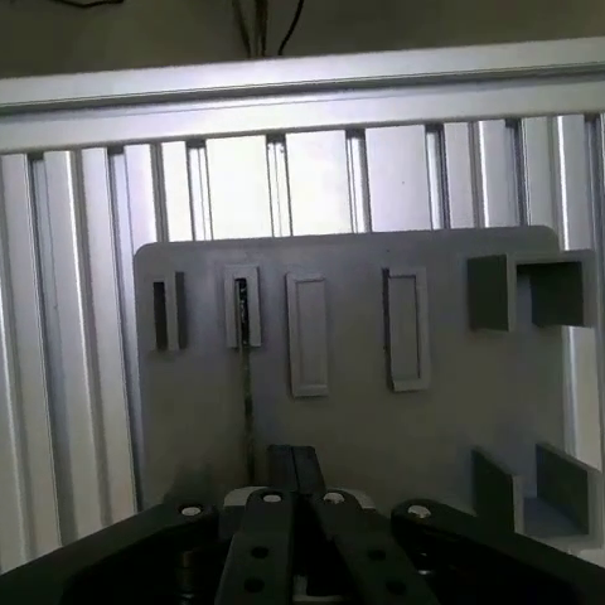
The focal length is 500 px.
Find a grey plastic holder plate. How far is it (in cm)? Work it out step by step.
Position in the image: (373, 371)
Opposite edges: (139, 370), (560, 367)
Size in the image = sqrt((560 - 139)**2 + (370 - 367)**2) = 421 px
Actual size ~ 20.6 cm
Distance = focal length * actual size / size in the image = 500 * 20.6 / 421 = 24.5 cm
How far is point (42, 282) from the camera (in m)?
0.25
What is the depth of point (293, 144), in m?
0.25
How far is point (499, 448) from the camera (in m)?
0.24
